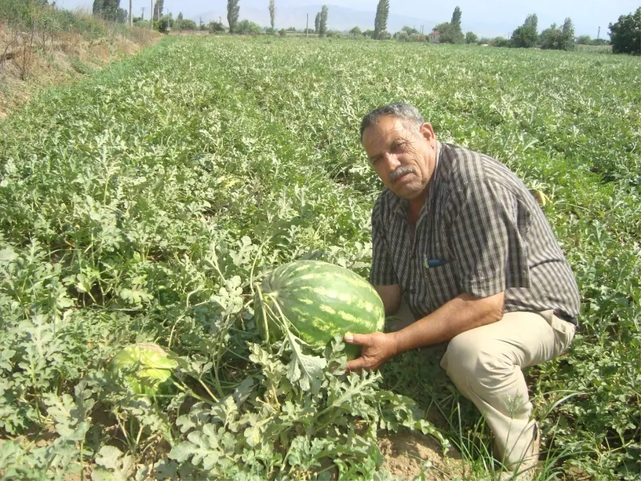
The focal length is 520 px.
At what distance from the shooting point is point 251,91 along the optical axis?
12117 millimetres

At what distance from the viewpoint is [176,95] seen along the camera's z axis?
1000cm

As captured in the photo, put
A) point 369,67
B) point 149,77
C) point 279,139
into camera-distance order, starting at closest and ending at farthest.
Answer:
point 279,139 < point 149,77 < point 369,67

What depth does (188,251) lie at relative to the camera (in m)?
4.08

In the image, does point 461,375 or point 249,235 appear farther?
point 249,235

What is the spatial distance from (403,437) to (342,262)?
1.20m

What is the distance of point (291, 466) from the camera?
7.86 ft

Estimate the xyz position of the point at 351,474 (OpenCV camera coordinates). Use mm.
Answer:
(133, 1012, 2230)

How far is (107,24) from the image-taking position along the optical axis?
103ft

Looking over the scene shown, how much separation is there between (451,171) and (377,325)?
3.00ft

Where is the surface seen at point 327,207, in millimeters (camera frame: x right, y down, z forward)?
(69, -319, 4926)

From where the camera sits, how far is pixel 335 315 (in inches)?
103

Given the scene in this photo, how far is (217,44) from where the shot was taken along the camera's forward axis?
33875 mm

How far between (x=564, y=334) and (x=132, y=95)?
9082mm

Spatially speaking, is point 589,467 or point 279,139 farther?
point 279,139

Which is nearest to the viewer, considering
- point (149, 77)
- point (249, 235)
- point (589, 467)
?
point (589, 467)

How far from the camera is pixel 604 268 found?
3.83 m

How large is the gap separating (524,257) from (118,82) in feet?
39.4

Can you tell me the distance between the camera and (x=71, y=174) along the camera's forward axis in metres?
4.38

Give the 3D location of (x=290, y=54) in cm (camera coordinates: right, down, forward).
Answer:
(-141, -886, 2450)

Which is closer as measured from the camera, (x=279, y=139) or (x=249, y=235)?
(x=249, y=235)

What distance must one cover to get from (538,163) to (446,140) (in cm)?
117

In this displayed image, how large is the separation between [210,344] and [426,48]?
137 ft
